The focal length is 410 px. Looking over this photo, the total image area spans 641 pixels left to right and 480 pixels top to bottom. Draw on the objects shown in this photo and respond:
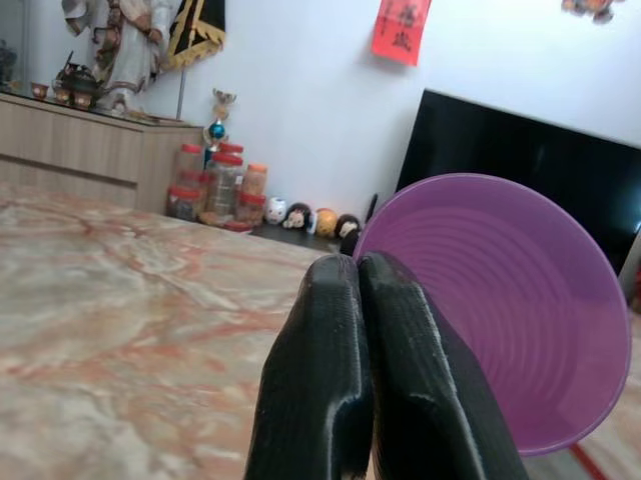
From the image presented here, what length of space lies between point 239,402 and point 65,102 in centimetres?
116.9

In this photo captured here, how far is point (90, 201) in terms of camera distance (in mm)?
898

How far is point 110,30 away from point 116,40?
0.105ft

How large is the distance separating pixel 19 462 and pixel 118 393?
82 mm

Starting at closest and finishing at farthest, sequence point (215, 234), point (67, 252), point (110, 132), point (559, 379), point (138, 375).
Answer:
1. point (559, 379)
2. point (138, 375)
3. point (67, 252)
4. point (215, 234)
5. point (110, 132)

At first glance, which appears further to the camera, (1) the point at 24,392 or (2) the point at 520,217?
(1) the point at 24,392

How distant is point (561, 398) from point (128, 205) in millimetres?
1257

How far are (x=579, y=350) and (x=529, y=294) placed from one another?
0.02 m

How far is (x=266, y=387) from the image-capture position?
0.203 feet

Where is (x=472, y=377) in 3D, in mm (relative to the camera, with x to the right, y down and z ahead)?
(23, 20, 60)

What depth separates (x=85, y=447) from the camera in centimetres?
28.8

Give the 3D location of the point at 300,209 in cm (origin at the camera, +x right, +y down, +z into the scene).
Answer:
(-7.9, -13.5, 170.1)

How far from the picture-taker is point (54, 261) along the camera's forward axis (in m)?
0.56

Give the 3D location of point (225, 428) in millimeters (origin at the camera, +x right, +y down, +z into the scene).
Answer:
(-76, 152, 332)

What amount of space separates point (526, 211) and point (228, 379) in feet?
1.10

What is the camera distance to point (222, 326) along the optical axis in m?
0.49

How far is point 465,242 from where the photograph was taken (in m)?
0.14

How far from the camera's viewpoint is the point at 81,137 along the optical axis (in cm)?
112.4

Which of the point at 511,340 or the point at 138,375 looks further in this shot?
the point at 138,375

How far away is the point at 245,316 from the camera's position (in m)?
0.52

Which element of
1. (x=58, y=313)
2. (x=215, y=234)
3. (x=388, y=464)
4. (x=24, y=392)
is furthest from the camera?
(x=215, y=234)

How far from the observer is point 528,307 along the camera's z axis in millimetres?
136

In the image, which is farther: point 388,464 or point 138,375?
point 138,375
